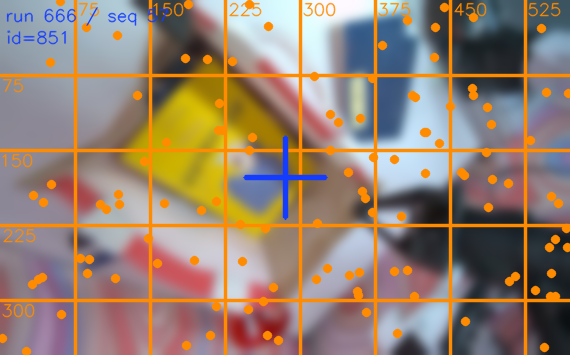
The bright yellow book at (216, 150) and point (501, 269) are 12.1 inches apart.
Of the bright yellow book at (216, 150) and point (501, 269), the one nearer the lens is point (501, 269).
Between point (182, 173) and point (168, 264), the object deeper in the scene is point (182, 173).
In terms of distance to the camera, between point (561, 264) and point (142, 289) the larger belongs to point (142, 289).
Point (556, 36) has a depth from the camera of 12.0 inches.
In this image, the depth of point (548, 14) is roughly 18.0 inches.
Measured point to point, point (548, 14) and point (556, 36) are 10.7 inches apart.
